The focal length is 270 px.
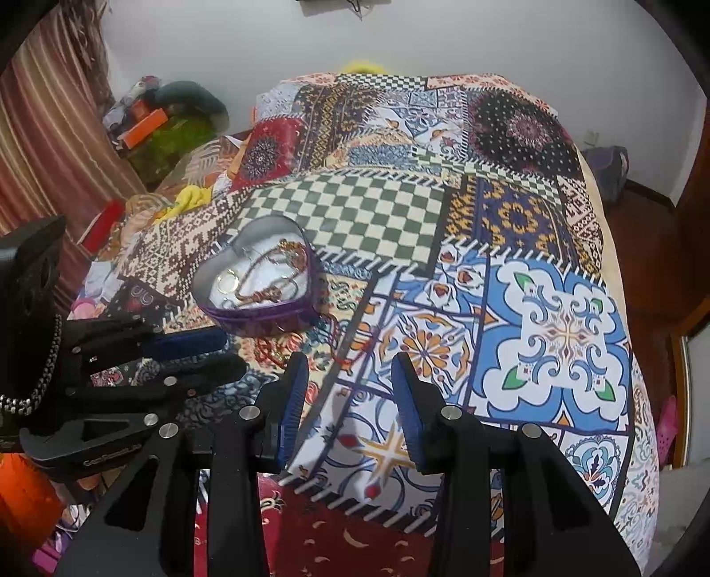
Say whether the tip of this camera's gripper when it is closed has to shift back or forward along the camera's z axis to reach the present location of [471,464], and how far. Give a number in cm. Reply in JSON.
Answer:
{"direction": "back", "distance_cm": 7.5}

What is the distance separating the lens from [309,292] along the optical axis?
0.571ft

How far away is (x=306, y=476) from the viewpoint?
0.403 feet

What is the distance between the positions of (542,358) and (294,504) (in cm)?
17.0

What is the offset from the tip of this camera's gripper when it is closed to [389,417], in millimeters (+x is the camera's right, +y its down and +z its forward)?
(23, 34, 14)

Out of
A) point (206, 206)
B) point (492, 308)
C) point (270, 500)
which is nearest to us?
point (270, 500)

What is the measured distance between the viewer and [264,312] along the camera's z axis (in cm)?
17.0

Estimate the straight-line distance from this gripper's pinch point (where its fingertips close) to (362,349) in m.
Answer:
0.045

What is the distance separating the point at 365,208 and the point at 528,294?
0.157 metres

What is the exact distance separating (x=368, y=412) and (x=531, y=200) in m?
0.258

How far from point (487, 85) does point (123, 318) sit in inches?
29.40

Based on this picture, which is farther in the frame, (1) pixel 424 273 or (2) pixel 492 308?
(1) pixel 424 273

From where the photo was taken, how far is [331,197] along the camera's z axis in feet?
0.845

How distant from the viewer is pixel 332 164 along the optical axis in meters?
0.425

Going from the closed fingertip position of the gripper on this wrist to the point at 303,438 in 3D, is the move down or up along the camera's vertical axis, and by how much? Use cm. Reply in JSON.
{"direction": "down", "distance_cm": 4.6}

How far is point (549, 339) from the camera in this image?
14.5 centimetres

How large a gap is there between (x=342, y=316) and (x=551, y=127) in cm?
59.6

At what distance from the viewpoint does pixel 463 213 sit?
0.732 feet

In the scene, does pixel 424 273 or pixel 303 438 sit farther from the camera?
pixel 424 273

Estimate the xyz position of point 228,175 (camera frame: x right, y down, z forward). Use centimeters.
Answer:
(-29.7, -29.8, 60.3)

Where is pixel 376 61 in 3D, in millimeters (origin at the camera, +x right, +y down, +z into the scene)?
(143, -1089, 943)

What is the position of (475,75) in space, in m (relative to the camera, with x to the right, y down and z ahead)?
(0.323, -0.543, 0.463)

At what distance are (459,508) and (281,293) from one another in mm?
164

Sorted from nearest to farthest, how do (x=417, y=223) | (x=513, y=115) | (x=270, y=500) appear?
1. (x=270, y=500)
2. (x=417, y=223)
3. (x=513, y=115)

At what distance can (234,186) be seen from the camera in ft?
1.799

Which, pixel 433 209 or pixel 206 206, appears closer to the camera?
pixel 433 209

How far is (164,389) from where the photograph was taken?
11.0 centimetres
